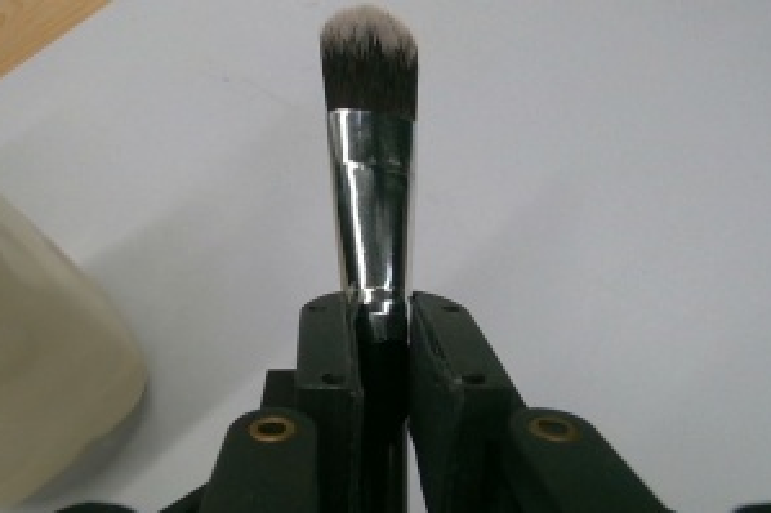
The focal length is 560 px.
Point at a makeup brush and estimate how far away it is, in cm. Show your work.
Position in the image: (364, 42)
Opposite edges: (333, 172), (411, 172)
Apparent size = 411 - 333 = 78 px
Real size ~ 1.3 cm
Depth = focal length * real size / apparent size = 560 * 1.3 / 78 = 9.3 cm
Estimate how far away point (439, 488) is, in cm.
8.0
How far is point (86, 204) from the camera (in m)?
0.257
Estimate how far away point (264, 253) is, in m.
0.235
